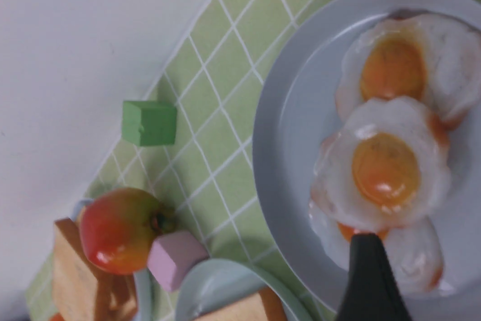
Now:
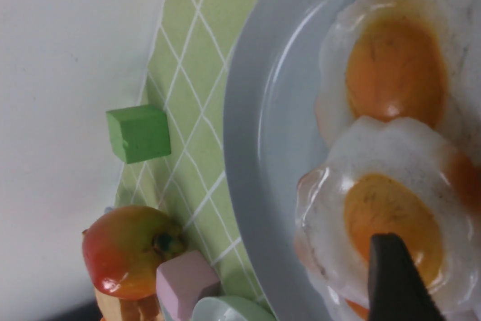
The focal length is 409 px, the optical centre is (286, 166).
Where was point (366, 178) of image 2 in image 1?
[372, 135]
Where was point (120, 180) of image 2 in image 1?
[96, 175]
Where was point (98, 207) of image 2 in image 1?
[62, 205]
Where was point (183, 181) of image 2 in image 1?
[185, 167]
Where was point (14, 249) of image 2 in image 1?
out of view
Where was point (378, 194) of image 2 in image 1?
[381, 143]
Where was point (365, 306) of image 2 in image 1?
[359, 227]
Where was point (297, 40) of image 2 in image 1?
[324, 51]
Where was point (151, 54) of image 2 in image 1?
[172, 59]
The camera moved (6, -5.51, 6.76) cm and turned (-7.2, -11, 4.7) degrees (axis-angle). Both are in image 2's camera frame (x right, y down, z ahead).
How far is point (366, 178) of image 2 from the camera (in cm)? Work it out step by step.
Same point in image 1: (372, 135)
Lens distortion: small
Without the rotation = (372, 135) rotated by (7.2, 11, -4.7) degrees = (456, 68)
Disparity in y = 68 - 178 = -110 px
Pixels from centre = 68 - 166 = -98 px
Depth = (focal length * move down - pixels from centre * move ahead) / disparity = (409 * (-5.51) - (-98) * 6.76) / (-110) = (-2253.59 - (-662.48)) / (-110) = -1591.11 / (-110) = 14.5 cm
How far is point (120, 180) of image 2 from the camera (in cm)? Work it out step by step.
Same point in image 1: (96, 175)
Lens distortion: small
Without the rotation = (96, 175) rotated by (7.2, 11, -4.7) degrees = (183, 136)
Disparity in x = 183 - 120 = 63 px
Pixels from centre = 183 - 286 = -103 px
Depth = (focal length * move right - pixels from centre * move ahead) / disparity = (409 * 6 - (-103) * 6.76) / 63 = (2454 - (-696.28)) / 63 = 3150.28 / 63 = 50.0 cm
